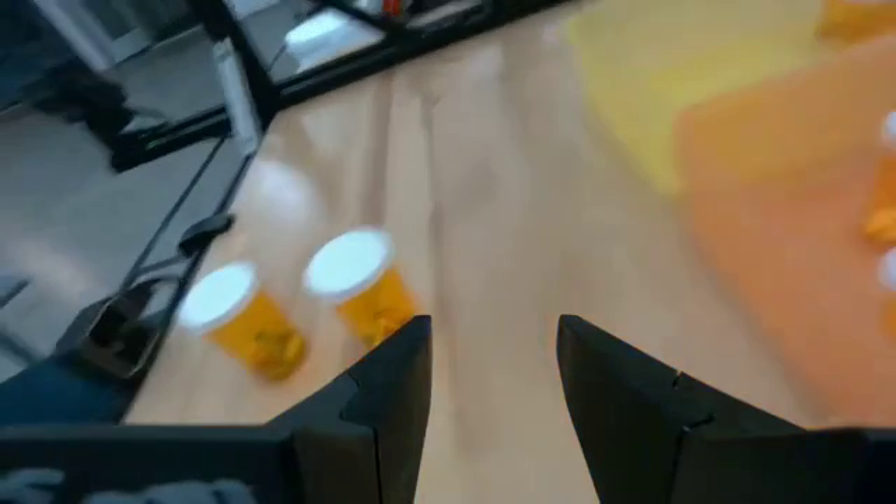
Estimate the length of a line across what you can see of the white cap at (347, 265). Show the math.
Actual span ≈ 4.8 cm
Edges: (306, 286), (391, 243)
Span in pixels = √((391 − 306)² + (286 − 243)²) = 95 px
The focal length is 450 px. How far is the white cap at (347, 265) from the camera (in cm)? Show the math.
Depth = focal length × actual span ÷ span in pixels = 450 × 4.8 ÷ 95 = 22.7 cm
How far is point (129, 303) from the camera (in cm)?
33.2
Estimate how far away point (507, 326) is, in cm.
25.4
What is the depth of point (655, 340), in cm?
21.9
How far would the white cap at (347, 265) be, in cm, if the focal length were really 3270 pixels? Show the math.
Depth = focal length × actual span ÷ span in pixels = 3270 × 4.8 ÷ 95 = 165.2 cm
